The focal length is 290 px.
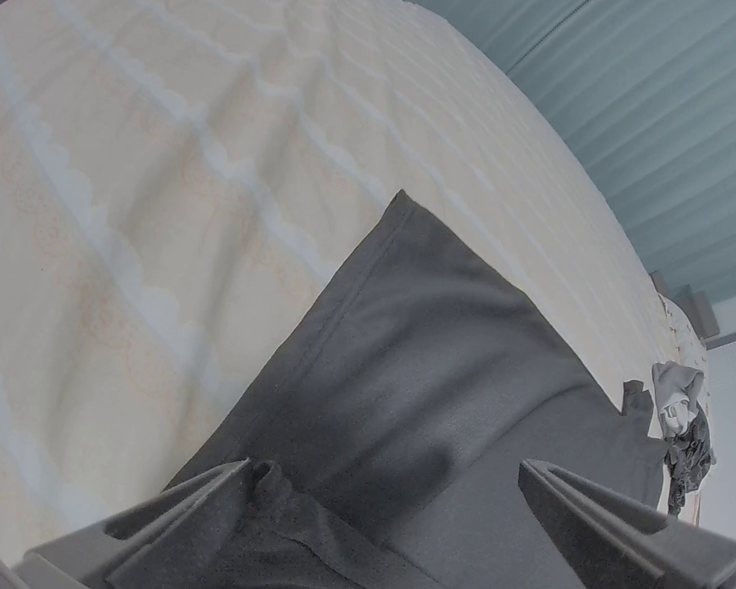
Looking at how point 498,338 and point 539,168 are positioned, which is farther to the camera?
point 539,168

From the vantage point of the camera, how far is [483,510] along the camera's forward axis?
134 millimetres

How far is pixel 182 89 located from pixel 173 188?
0.091m

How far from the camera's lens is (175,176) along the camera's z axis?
13.0cm

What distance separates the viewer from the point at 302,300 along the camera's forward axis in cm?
14.2

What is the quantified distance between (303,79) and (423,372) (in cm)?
24.7

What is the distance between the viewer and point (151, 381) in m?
0.093

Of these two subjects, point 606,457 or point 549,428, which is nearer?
point 549,428

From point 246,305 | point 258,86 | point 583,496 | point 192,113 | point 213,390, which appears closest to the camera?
point 583,496

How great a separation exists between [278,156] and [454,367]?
0.546 feet

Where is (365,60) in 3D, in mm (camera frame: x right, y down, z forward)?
(-6, -279, 296)

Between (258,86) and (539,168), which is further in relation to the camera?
(539,168)

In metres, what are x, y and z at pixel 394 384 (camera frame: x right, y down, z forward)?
(0.013, 0.045, 0.141)

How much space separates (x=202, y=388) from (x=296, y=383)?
39 millimetres

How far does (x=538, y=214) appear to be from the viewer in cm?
36.2

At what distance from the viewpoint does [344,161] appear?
0.198 meters

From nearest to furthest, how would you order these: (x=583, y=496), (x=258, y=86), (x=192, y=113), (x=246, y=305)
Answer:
(x=583, y=496), (x=246, y=305), (x=192, y=113), (x=258, y=86)

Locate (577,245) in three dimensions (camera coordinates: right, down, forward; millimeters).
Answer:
(349, -91, 418)

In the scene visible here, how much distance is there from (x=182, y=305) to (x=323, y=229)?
8.6cm

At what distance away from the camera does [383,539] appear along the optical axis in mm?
103

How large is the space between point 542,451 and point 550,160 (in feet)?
2.187

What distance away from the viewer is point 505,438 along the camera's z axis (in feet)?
0.539

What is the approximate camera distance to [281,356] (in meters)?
0.124
